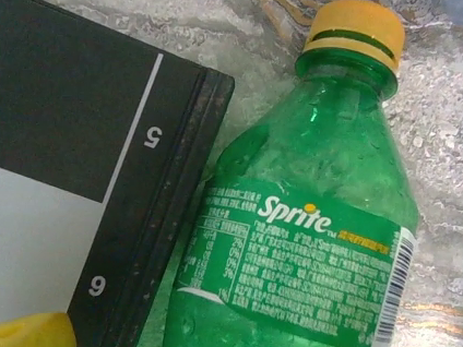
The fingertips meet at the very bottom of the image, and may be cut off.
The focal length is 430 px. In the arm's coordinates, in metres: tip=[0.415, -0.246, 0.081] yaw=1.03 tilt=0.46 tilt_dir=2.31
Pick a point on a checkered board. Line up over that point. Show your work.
Checkered board: at (20, 186)
Going straight down, the gripper lands at: (270, 335)
Error right in the image ≈ -0.058 m
Error up in the image ≈ 0.033 m
Image right, in the arm's axes = (cos(yaw), sin(yaw)) = (cos(1.03), sin(1.03)) = (0.515, 0.857)
Image up, in the arm's axes = (-sin(yaw), cos(yaw)) = (-0.857, 0.515)
Move = error right · image right + error up · image up = -0.058 · (0.515, 0.857) + 0.033 · (-0.857, 0.515) = (-0.058, -0.033) m
New position = tip + move = (0.415, -0.246) + (-0.058, -0.033) = (0.357, -0.279) m
Length of the move = √((-0.058)² + (-0.033)²) = 0.067 m
Lined up already (within 0.02 m)? 0.067 ≥ 0.02, so no
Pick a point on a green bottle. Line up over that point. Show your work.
Green bottle: at (303, 273)
Going straight down, the gripper lands at: (270, 335)
Error right in the image ≈ 0.007 m
Error up in the image ≈ 0.014 m
Image right, in the arm's axes = (cos(yaw), sin(yaw)) = (cos(1.03), sin(1.03)) = (0.515, 0.857)
Image up, in the arm's axes = (-sin(yaw), cos(yaw)) = (-0.857, 0.515)
Move = error right · image right + error up · image up = 0.007 · (0.515, 0.857) + 0.014 · (-0.857, 0.515) = (-0.008, 0.013) m
New position = tip + move = (0.415, -0.246) + (-0.008, 0.013) = (0.407, -0.233) m
Length of the move = √((-0.008)² + 0.013²) = 0.015 m
Lined up already (within 0.02 m)? 0.015 < 0.02, so yes
